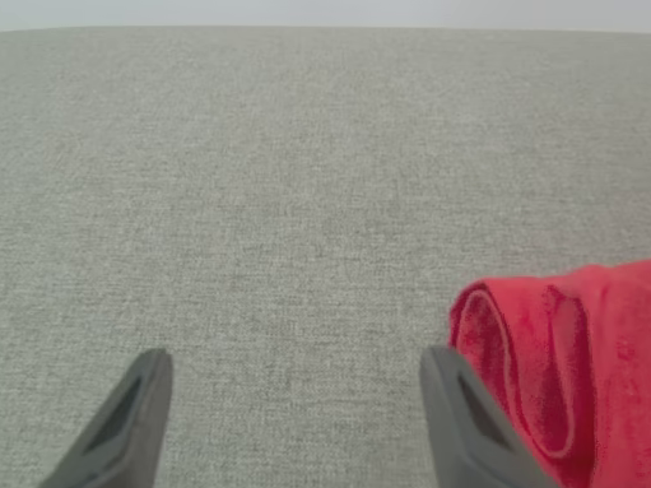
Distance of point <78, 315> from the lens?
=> Around 19 centimetres.
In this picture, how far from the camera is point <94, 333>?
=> Estimated at 19 centimetres.
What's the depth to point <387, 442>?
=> Somewhere near 16 centimetres.
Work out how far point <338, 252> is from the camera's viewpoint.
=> Approximately 22 centimetres.
